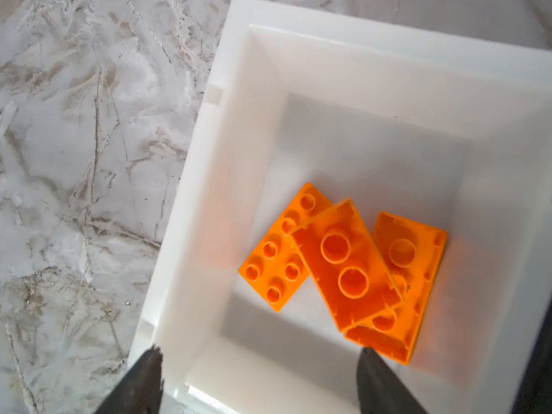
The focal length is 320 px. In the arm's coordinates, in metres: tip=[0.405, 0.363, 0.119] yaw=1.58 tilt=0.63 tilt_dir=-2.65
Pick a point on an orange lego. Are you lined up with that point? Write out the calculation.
Orange lego: pixel (274, 271)
Going straight down, the gripper lands at: (309, 290)
Gap right in the picture ≈ -0.017 m
Gap up in the picture ≈ 0.011 m
Picture right, in the arm's axes = (cos(yaw), sin(yaw)) = (cos(1.58), sin(1.58)) = (-0.009, 1.000)
Picture up, in the arm's axes = (-sin(yaw), cos(yaw)) = (-1.000, -0.009)
Move = gap right × picture right + gap up × picture up = -0.017 × (-0.009, 1.000) + 0.011 × (-1.000, -0.009) = (-0.011, -0.017) m
New position = tip + move = (0.405, 0.363) + (-0.011, -0.017) = (0.394, 0.346) m
Length of the move = √((-0.011)² + (-0.017)²) = 0.02025 m
Lined up (within 0.02 m)? 0.02025 ≥ 0.02, so no
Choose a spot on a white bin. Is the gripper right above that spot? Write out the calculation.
White bin: pixel (454, 131)
Going straight down, the gripper lands at: (309, 290)
Gap right in the picture ≈ 0.074 m
Gap up in the picture ≈ 0.077 m
Picture right, in the arm's axes = (cos(yaw), sin(yaw)) = (cos(1.58), sin(1.58)) = (-0.009, 1.000)
Picture up, in the arm's axes = (-sin(yaw), cos(yaw)) = (-1.000, -0.009)
Move = gap right × picture right + gap up × picture up = 0.074 × (-0.009, 1.000) + 0.077 × (-1.000, -0.009) = (-0.078, 0.073) m
New position = tip + move = (0.405, 0.363) + (-0.078, 0.073) = (0.327, 0.436) m
Length of the move = √((-0.078)² + 0.073²) = 0.107 m
Lined up (within 0.02 m)? 0.107 ≥ 0.02, so no
